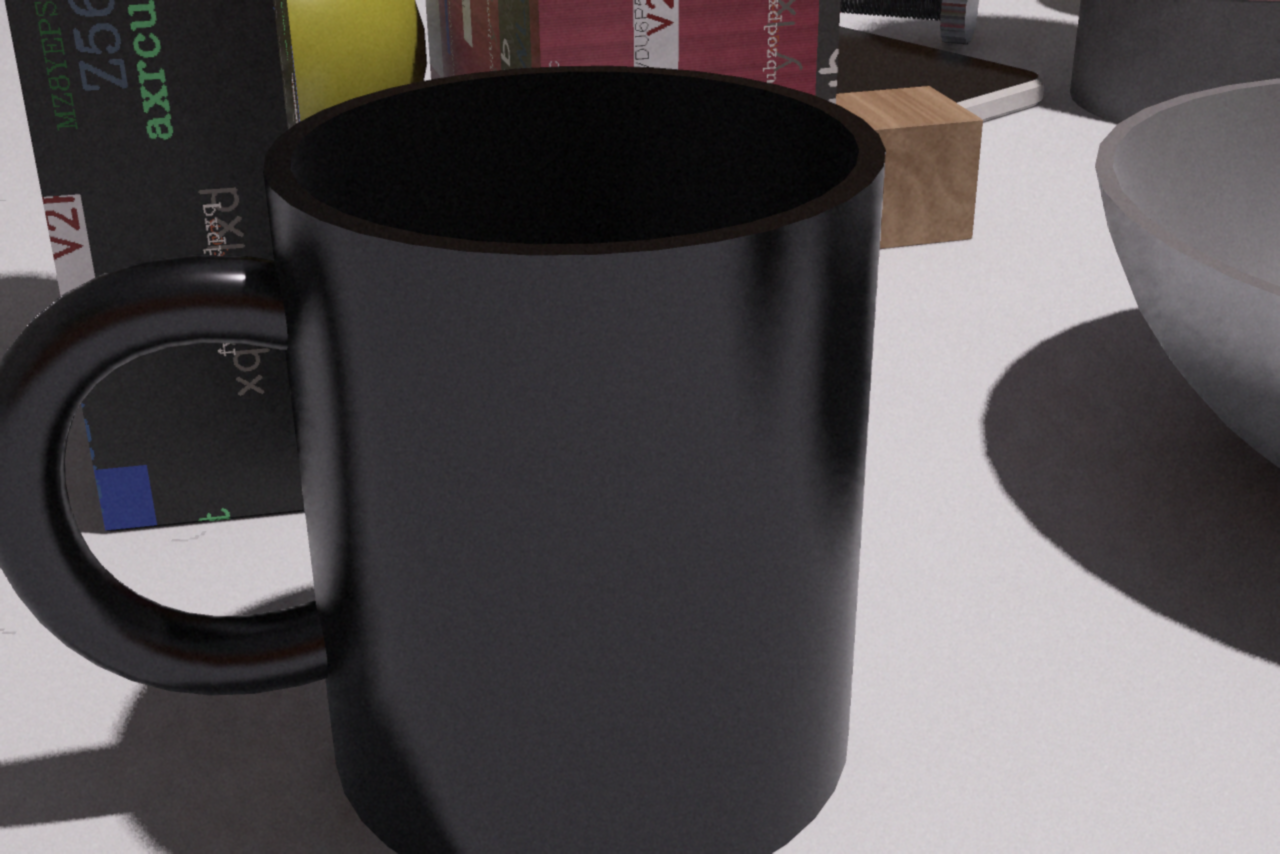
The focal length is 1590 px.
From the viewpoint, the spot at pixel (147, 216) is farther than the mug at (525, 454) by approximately 82 millimetres.
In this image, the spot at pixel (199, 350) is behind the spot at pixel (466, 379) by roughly 96 millimetres.
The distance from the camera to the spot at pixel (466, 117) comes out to 211 millimetres.
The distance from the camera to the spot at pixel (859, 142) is 183 millimetres.
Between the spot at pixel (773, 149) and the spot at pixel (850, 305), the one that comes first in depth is the spot at pixel (850, 305).
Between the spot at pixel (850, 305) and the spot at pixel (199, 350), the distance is 125 millimetres.
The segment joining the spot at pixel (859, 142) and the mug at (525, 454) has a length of 55 millimetres.
